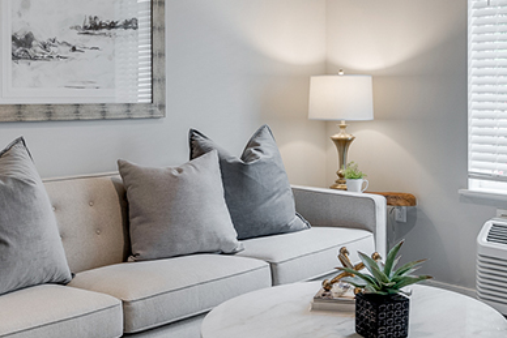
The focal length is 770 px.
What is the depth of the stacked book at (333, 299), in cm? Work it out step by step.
Edge pixels: (311, 301), (355, 301)
Actual size ≈ 13.1 cm
Size in pixels = 355 - 311 = 44 px
Depth = focal length · actual size / size in pixels = 770 · 13.1 / 44 = 229.2 cm
